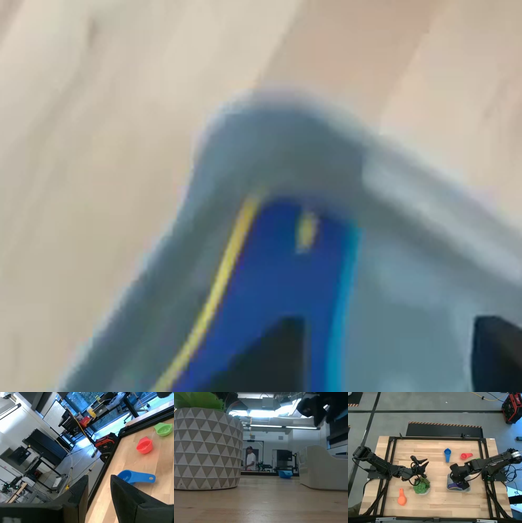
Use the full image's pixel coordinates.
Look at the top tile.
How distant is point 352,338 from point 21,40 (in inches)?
6.57

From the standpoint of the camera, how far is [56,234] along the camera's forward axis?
0.258m

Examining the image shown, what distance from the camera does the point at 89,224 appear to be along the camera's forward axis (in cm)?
25.8

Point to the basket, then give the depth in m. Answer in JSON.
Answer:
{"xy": [395, 182], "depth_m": 0.186}

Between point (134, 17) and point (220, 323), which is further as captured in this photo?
point (134, 17)

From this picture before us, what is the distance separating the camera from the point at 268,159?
206 millimetres

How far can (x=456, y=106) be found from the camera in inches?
10.06

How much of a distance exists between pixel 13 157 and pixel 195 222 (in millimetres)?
94

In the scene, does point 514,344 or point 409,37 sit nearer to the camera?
point 514,344

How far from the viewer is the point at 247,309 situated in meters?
0.197

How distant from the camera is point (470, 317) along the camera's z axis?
0.241 metres

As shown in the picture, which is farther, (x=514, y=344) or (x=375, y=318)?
(x=375, y=318)

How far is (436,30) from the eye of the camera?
260 millimetres

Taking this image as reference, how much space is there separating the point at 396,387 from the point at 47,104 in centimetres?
16.7

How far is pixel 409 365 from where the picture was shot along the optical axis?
0.241m

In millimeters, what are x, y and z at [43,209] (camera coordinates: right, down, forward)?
(-79, 6, 260)

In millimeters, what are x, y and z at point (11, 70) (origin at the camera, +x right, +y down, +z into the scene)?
(-92, -46, 268)
